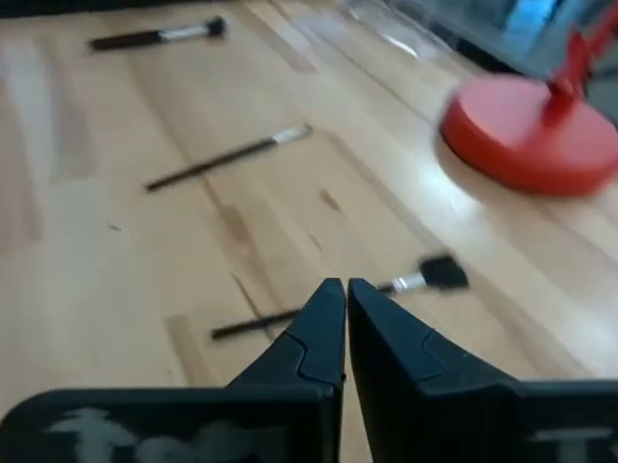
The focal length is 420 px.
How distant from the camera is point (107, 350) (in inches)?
7.91

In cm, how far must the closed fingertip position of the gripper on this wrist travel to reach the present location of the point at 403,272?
15.1

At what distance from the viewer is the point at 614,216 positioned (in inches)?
12.23

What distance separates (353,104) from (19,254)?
0.920 ft

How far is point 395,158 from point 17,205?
26.1cm

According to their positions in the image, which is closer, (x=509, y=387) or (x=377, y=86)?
(x=509, y=387)

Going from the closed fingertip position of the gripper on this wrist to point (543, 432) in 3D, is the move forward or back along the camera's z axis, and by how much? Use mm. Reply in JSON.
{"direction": "back", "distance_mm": 74}

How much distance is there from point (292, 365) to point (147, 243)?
0.677 ft

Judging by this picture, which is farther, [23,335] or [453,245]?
[453,245]

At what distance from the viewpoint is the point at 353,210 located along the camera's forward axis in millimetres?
285

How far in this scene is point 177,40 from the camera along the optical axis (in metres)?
0.429

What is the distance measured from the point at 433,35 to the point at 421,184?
28.0cm

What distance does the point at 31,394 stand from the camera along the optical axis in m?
0.184

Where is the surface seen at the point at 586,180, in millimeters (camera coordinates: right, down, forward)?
(207, -38, 308)

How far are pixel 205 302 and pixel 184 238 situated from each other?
0.158ft

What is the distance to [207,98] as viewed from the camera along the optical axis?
0.361 m

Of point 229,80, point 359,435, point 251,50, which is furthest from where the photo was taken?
point 251,50

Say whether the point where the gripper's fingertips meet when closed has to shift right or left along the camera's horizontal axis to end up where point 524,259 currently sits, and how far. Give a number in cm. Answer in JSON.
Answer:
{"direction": "right", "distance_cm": 12.9}

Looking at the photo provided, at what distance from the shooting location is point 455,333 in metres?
0.227

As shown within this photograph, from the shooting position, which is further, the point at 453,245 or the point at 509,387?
the point at 453,245

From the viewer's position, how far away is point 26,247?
0.775 feet

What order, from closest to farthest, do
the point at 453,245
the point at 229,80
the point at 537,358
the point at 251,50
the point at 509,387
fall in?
the point at 509,387, the point at 537,358, the point at 453,245, the point at 229,80, the point at 251,50

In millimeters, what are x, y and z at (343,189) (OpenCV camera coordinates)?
(24, -30, 299)

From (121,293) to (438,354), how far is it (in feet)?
0.649

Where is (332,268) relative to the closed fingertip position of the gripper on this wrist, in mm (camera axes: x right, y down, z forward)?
(3, 4, 140)

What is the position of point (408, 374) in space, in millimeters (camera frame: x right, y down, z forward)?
(14, 21, 61)

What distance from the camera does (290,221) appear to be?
0.271m
